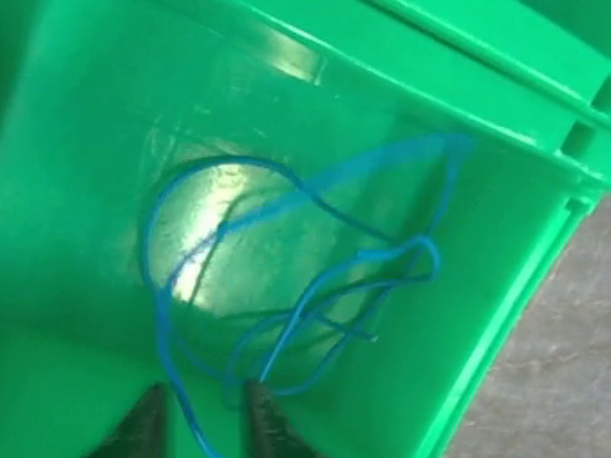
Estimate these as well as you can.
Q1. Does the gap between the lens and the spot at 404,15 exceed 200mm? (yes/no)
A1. no

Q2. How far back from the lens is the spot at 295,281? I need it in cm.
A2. Estimated at 22.5cm.

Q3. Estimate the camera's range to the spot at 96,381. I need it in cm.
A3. Maybe 18.7cm.

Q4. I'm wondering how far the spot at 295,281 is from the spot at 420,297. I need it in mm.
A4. I get 39mm.

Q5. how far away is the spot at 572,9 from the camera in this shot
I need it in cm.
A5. I'd estimate 21.0cm.

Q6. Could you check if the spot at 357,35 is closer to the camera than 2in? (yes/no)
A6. no

